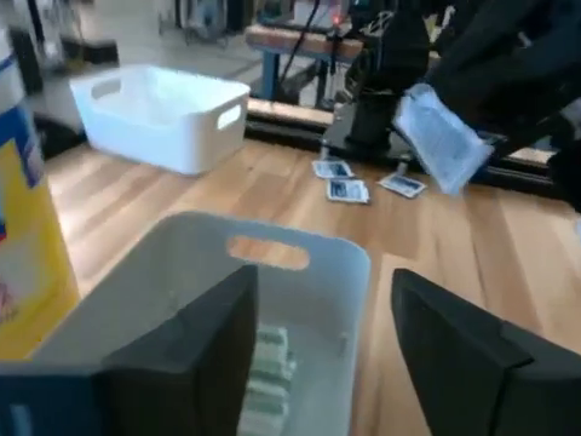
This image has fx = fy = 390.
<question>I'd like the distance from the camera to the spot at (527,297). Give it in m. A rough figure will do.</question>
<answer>0.34 m</answer>
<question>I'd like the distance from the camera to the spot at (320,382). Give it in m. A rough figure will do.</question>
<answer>0.25 m</answer>
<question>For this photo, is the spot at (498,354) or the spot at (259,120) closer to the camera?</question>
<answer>the spot at (498,354)</answer>
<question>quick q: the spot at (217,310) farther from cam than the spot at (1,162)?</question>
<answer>no</answer>
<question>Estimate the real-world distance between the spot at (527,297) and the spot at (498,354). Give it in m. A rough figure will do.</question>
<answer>0.34 m</answer>
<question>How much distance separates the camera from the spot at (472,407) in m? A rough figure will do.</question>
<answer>0.07 m</answer>
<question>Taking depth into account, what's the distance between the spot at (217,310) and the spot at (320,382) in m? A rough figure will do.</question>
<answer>0.20 m</answer>
